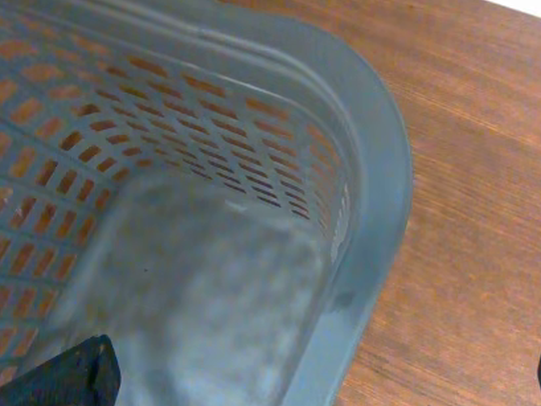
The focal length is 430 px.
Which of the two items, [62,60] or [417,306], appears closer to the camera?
[62,60]

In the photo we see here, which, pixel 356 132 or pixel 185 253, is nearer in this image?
pixel 356 132

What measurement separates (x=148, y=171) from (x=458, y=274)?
12.73 inches

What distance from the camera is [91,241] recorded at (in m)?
0.451

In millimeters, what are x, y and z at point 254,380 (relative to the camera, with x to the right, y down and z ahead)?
(-13, 158, 386)

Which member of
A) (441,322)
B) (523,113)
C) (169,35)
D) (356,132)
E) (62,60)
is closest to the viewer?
(356,132)

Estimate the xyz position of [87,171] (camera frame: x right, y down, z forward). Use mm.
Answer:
(-161, -28, 410)

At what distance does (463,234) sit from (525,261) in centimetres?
6.3

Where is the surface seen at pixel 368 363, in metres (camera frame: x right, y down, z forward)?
(0.092, 0.151, 0.394)

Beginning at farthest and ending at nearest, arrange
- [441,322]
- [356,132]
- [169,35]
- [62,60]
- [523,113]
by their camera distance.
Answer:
[523,113]
[441,322]
[62,60]
[169,35]
[356,132]

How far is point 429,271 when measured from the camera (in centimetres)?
40.1

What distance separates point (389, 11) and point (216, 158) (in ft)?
0.958

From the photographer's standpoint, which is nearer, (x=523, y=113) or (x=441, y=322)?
(x=441, y=322)

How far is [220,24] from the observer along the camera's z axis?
0.170m

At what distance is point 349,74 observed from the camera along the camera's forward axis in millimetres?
152

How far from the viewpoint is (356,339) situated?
0.435 feet

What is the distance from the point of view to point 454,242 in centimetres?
40.3

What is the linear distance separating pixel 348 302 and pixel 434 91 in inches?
14.87

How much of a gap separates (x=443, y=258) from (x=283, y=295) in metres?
0.159

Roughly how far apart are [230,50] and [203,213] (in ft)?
0.914

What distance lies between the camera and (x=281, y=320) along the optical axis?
393 millimetres

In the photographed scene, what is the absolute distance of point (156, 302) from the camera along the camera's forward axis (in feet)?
1.396

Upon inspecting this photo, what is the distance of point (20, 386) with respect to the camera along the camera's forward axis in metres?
0.075
